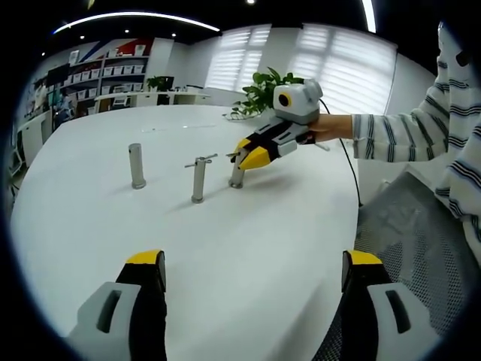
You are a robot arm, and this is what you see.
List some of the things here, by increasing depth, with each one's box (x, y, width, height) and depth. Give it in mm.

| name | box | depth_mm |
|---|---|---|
| silver metal cylinder | [129, 144, 17, 46] | 195 |
| small metal rod | [185, 153, 33, 51] | 210 |
| silver metal cylinder | [228, 148, 20, 41] | 264 |
| green potted plant | [224, 67, 80, 53] | 775 |
| white window blind | [206, 26, 65, 65] | 2799 |

